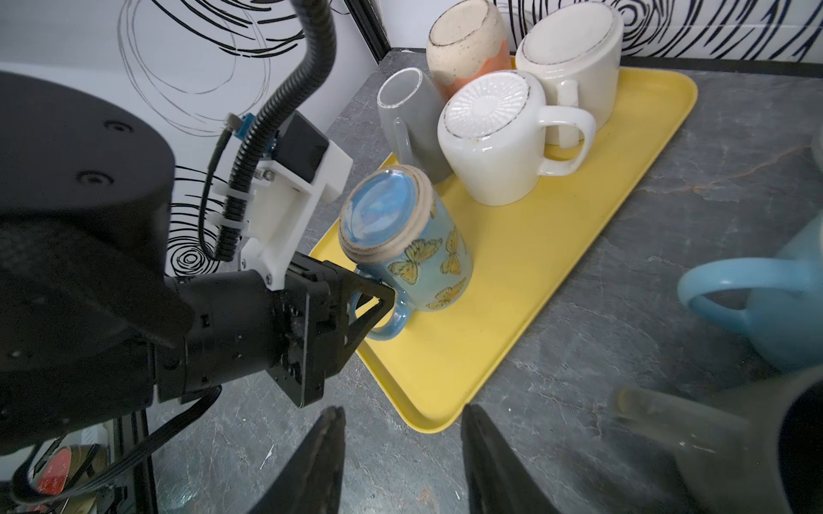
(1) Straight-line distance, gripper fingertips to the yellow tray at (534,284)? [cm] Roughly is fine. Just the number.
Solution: 20
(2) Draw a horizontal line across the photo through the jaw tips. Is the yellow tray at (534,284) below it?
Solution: no
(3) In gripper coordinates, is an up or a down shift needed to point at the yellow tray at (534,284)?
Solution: down
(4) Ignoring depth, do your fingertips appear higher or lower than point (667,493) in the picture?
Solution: higher
